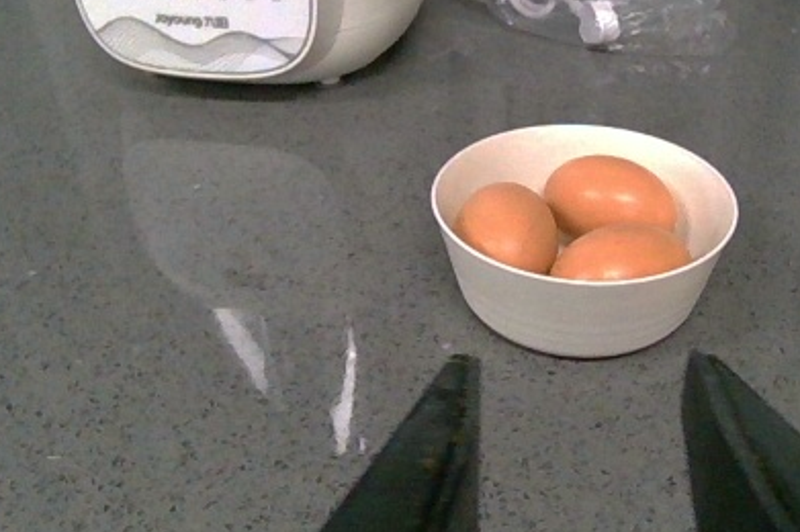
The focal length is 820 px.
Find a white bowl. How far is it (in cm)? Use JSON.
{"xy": [571, 318], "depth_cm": 28.5}
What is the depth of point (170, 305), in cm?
33.2
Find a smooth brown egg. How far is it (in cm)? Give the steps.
Pixel: (504, 224)
Edge pixels: (467, 201), (557, 246)
Apparent size = sqrt((557 - 467)^2 + (246 - 201)^2) = 101 px
Real size: about 4.0 cm
Distance from the camera = focal length * real size / apparent size = 820 * 4.0 / 101 = 32.5 cm
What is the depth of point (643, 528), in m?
0.242
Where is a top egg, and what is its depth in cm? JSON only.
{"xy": [594, 189], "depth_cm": 34.1}
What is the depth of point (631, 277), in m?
0.283
